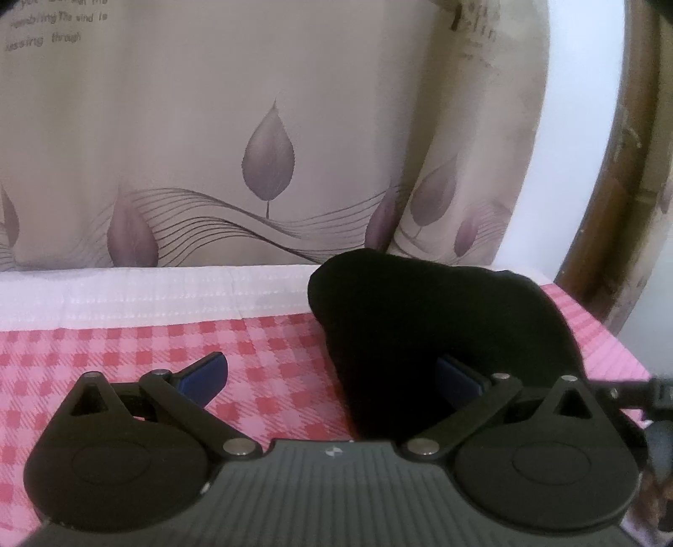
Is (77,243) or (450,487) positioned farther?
(77,243)

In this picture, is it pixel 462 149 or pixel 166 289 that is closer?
pixel 166 289

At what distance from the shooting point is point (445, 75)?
268 millimetres

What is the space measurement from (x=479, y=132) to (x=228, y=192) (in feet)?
0.966

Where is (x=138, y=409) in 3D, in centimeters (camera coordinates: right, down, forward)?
(-6.2, 4.0, 7.9)

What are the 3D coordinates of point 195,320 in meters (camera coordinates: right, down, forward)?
(-0.108, 0.031, 0.228)

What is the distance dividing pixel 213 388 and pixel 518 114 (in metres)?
0.467

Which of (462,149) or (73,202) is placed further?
(462,149)

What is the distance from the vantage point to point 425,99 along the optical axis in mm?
289

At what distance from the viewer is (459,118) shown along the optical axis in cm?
28.0

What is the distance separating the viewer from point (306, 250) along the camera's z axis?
34.2cm

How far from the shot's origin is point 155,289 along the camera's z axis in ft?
0.802

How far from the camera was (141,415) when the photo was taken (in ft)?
0.261

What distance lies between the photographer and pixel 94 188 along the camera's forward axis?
0.202 metres

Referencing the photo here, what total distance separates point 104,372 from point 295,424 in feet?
0.429

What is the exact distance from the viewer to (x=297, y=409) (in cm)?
18.3

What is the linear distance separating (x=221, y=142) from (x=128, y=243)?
127mm
